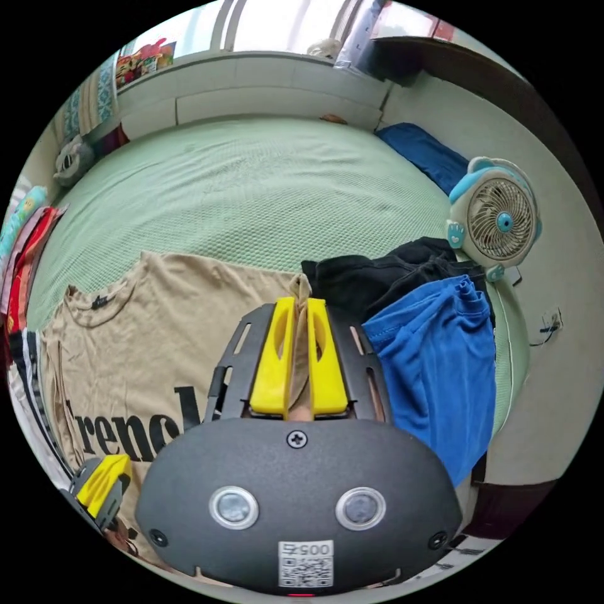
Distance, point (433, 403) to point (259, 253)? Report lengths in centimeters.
26.1 centimetres.

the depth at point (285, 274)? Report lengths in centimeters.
22.6 centimetres.

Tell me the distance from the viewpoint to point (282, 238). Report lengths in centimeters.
25.0 centimetres.

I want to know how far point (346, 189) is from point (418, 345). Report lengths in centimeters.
37.8 centimetres.

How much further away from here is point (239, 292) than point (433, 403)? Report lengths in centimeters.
9.5 centimetres.

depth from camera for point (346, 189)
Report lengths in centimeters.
34.8 centimetres.

